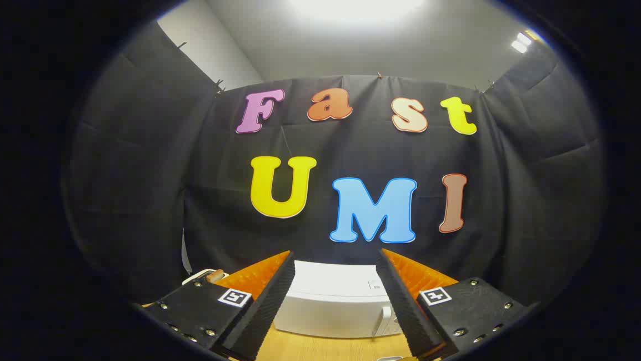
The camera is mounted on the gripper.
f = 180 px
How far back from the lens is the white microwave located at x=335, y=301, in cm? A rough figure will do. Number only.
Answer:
35
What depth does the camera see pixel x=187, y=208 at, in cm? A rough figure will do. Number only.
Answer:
80
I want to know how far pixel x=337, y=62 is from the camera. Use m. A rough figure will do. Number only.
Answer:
1.80
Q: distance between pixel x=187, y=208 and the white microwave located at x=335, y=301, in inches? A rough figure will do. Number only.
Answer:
36
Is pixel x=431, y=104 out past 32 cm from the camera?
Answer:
Yes
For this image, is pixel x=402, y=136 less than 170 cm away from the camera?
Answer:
Yes
